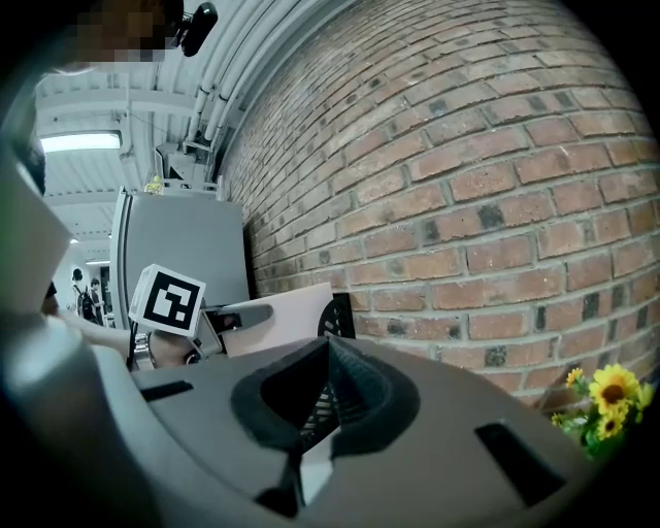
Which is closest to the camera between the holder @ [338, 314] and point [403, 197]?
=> Point [403, 197].
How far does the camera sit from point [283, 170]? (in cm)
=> 53.3 centimeters.
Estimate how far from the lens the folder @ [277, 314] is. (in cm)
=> 25.5 centimeters.
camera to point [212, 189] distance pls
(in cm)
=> 102.8 centimeters.
